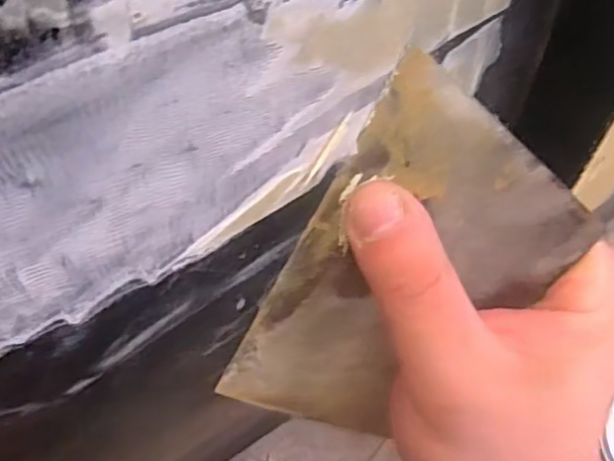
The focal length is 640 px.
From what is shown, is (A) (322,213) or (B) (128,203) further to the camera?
(A) (322,213)

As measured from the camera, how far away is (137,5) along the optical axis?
10.0 centimetres

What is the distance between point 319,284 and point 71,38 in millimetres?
115

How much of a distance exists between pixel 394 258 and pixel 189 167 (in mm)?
63

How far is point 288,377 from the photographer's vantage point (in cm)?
22.8

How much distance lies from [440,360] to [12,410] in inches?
4.35

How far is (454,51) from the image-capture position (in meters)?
0.163

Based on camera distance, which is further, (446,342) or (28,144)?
(446,342)

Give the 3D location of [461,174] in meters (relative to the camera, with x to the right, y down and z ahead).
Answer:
(0.041, -0.015, 0.169)

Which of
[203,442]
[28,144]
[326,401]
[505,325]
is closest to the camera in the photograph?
[28,144]

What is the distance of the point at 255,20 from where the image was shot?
0.116 meters

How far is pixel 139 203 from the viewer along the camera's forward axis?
0.131 meters

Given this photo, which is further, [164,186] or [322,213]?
[322,213]

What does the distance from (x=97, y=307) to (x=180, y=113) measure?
0.054 metres

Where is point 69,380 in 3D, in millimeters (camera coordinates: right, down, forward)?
(-62, 39, 166)

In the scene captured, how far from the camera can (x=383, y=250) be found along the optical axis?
169 mm

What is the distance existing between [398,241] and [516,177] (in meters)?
0.035

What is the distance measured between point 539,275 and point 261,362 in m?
0.096

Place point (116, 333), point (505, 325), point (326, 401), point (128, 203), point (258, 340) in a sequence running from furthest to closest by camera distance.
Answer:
1. point (326, 401)
2. point (258, 340)
3. point (505, 325)
4. point (116, 333)
5. point (128, 203)

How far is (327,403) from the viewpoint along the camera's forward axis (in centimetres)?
23.8

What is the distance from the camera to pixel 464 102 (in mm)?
155

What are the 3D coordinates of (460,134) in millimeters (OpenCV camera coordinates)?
(39, -24, 161)

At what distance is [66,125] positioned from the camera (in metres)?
0.107
